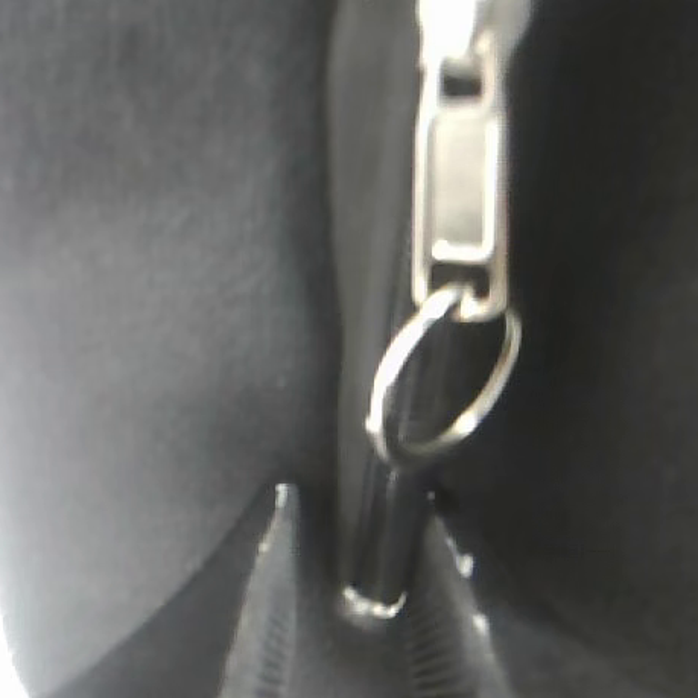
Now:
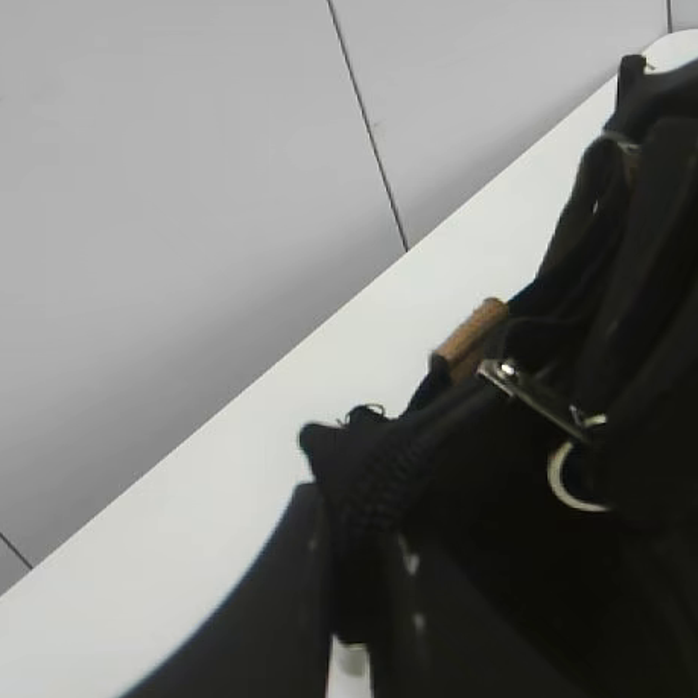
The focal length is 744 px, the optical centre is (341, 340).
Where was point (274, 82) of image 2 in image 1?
out of view
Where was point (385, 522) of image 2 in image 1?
on the gripper
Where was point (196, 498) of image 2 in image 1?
out of view
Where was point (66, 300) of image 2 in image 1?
out of view
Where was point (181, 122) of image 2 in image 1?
out of view
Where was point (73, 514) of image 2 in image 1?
out of view
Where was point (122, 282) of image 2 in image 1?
out of view
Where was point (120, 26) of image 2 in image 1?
out of view
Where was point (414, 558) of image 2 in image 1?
on the gripper
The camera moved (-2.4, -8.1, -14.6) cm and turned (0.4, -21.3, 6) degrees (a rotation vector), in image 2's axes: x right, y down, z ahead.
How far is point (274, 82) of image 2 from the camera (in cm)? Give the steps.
In image 1: out of view, so can't triangulate
Estimated depth ≈ 62.9 cm
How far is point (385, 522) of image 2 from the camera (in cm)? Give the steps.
In image 1: it moves with the camera, so can't triangulate
Estimated depth ≈ 10.1 cm
